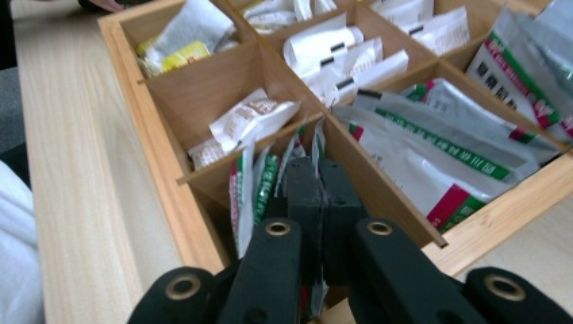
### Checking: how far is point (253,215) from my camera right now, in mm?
91 mm

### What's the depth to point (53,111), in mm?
250 mm

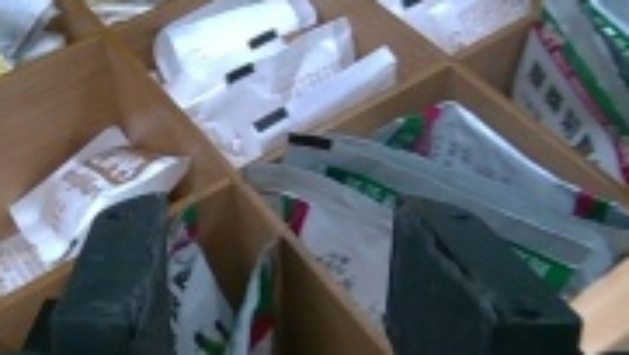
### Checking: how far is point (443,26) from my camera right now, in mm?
248 mm

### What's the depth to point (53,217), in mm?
212 mm

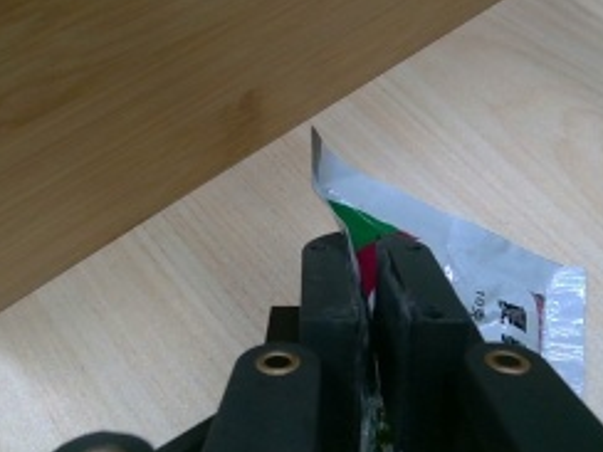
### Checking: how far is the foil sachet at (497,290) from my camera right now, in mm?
111 mm

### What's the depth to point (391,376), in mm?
80 mm

